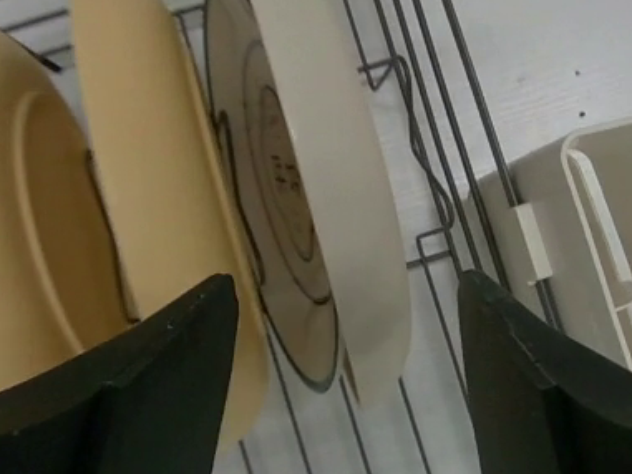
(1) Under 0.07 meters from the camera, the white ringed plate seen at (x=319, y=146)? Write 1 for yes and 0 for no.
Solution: 0
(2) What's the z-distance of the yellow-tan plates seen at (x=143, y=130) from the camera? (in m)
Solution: around 0.184 meters
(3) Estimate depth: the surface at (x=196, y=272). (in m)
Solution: around 0.187 meters
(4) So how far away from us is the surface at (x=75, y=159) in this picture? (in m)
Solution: around 0.306 meters
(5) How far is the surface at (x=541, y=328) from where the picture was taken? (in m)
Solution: around 0.104 meters
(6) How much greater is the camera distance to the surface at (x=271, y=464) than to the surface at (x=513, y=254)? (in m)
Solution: around 0.103 meters
